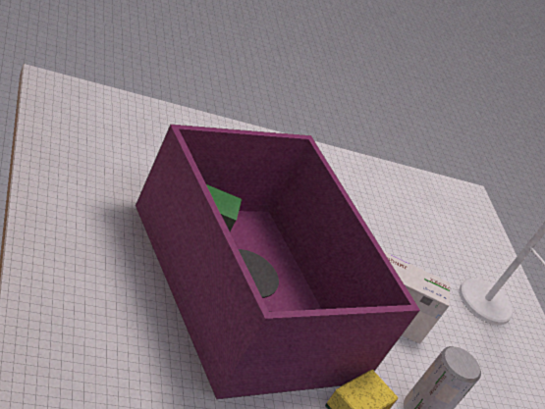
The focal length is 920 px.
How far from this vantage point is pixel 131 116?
166.2 centimetres

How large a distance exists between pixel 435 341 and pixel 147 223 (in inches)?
20.36

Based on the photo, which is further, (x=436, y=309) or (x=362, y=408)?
(x=436, y=309)

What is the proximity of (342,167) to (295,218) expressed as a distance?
31.5cm

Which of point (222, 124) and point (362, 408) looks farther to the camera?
point (222, 124)

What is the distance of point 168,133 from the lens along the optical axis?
1.39m

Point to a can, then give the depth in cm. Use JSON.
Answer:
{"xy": [442, 386], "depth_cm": 131.9}

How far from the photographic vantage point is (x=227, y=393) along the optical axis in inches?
49.24

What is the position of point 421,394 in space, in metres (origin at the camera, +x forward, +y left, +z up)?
(1.348, -0.219, -0.280)

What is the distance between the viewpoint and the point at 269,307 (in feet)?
4.68

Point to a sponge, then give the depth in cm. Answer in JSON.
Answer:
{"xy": [361, 401], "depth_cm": 130.3}

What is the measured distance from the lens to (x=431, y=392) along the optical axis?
1.33m

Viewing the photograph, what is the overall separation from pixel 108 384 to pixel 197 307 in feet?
0.57

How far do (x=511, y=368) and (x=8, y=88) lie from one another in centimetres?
186.8

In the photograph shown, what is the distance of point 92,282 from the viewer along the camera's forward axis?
1319 mm

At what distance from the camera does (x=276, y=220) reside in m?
1.59

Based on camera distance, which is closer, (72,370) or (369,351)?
(72,370)

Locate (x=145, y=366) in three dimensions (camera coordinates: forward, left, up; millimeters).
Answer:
(1244, 171, -218)

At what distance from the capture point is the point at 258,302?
1.17 m
